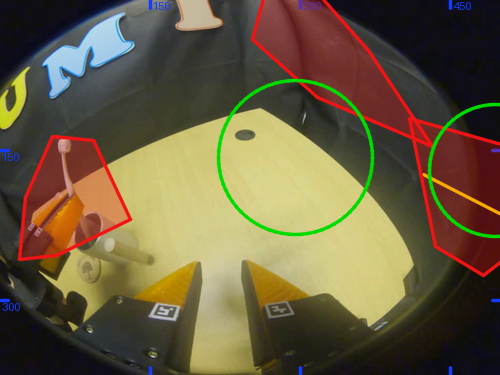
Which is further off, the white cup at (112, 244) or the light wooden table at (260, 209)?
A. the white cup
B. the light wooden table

B

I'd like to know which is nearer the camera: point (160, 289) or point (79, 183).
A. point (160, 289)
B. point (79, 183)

A

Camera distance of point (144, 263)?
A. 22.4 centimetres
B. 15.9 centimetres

A

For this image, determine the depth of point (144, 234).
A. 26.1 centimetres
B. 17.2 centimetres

A

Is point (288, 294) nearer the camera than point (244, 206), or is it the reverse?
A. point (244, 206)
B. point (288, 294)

B

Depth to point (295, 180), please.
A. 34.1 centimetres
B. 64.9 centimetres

A

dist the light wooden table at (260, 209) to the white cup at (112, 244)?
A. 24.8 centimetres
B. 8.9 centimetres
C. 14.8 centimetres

A

